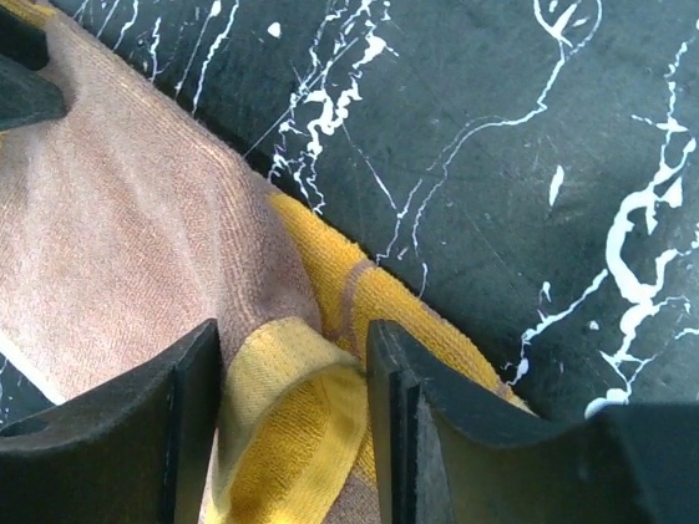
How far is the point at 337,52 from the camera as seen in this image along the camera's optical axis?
169 millimetres

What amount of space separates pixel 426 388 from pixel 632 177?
0.278 feet

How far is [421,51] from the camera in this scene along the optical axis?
157 mm

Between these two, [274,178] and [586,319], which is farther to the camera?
[274,178]

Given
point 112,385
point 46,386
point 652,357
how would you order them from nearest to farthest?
1. point 112,385
2. point 652,357
3. point 46,386

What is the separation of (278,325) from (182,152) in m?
0.072

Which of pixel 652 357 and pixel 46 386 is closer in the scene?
pixel 652 357

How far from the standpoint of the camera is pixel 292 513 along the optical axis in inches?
6.28

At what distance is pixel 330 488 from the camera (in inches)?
6.30

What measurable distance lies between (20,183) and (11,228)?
0.062ft

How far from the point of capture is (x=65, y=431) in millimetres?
70

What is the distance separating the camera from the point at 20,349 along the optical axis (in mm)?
216

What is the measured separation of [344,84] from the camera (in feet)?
0.552

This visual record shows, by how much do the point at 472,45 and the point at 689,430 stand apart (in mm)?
137

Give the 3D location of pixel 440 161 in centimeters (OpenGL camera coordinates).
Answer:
(2.6, 2.9, -15.7)

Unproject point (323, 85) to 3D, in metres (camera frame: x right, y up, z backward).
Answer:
(-0.009, 0.056, -0.171)

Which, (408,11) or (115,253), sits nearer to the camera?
(408,11)

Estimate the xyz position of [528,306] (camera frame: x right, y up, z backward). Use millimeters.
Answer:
(49, -12, -150)

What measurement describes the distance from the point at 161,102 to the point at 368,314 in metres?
0.102

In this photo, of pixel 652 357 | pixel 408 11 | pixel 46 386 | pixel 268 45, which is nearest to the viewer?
pixel 652 357

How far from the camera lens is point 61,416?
0.079m

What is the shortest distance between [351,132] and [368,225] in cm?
2.9

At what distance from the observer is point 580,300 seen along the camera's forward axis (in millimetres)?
144
